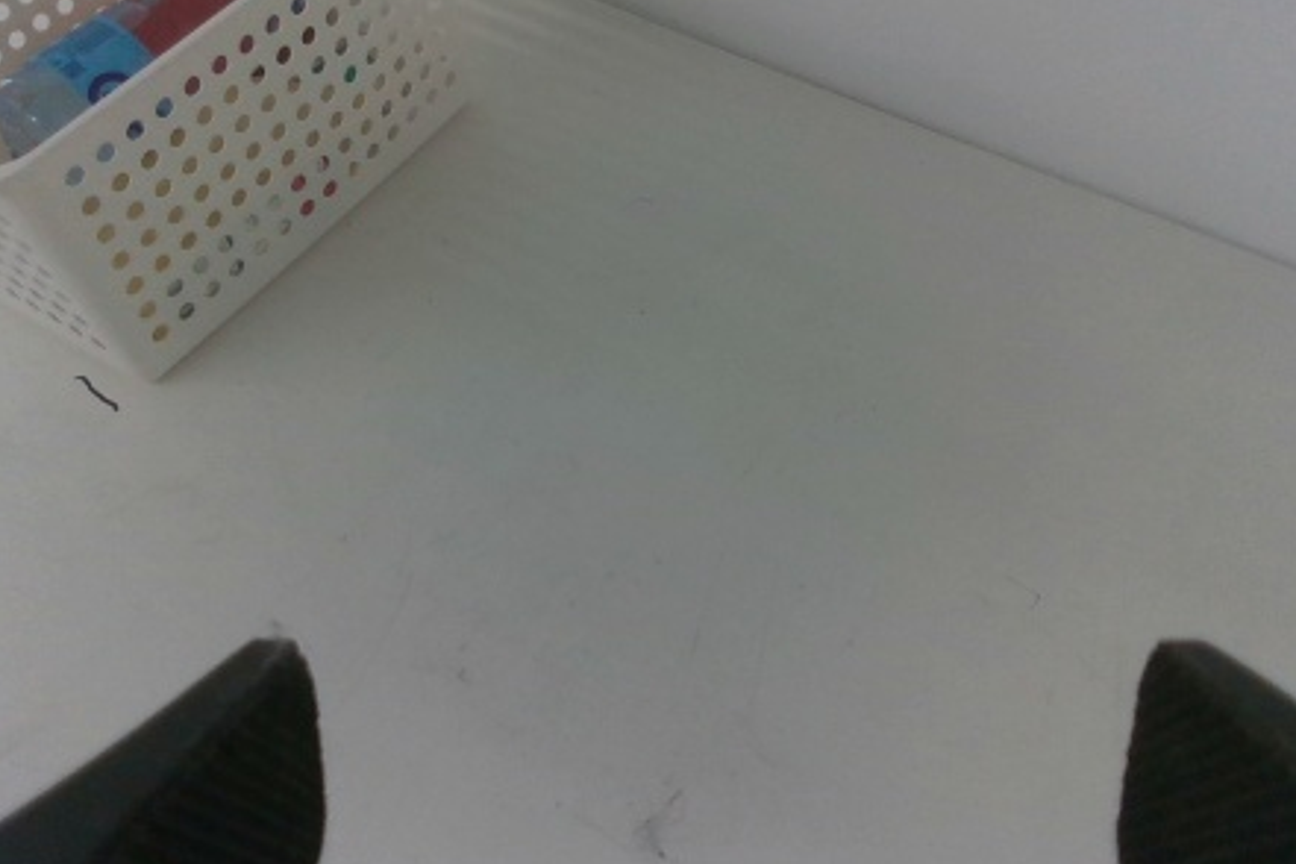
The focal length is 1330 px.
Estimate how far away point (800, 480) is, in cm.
54.6
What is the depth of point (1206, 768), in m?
0.102
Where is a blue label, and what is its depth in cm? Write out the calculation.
Pixel: (98, 54)
Edge pixels: (67, 79), (128, 33)
Apparent size = √((128 − 67)² + (79 − 33)²) = 76 px
Real size ≈ 3.7 cm
Depth = focal length × real size ÷ apparent size = 1330 × 3.7 ÷ 76 = 64.8 cm
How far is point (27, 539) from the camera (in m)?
0.556
